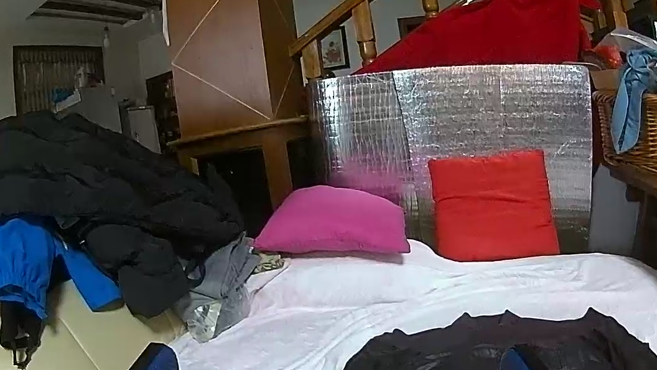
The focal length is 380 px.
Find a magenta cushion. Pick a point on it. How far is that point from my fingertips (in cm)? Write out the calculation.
Where the fingertips would meet: pixel (334, 336), depth: about 13.1 cm
Magenta cushion: pixel (322, 217), depth: about 97.6 cm
Forward = object depth - fingertip depth = 97.6 - 13.1 = 84.5 cm
Right of the fingertips: about -3.3 cm
Down from the fingertips: about -8.4 cm
Straight-line distance = sqrt(forward^2 + right^2 + down^2) = sqrt(84.5^2 + (-3.3)^2 + (-8.4)^2) = 85.0 cm
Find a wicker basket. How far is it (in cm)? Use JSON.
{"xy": [654, 152], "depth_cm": 70.6}
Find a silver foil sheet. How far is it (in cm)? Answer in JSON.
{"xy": [381, 127], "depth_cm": 127.7}
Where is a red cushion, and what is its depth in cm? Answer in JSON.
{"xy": [491, 203], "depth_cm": 111.4}
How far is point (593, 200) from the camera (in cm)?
113.6
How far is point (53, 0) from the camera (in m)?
2.68
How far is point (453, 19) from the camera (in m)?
1.09
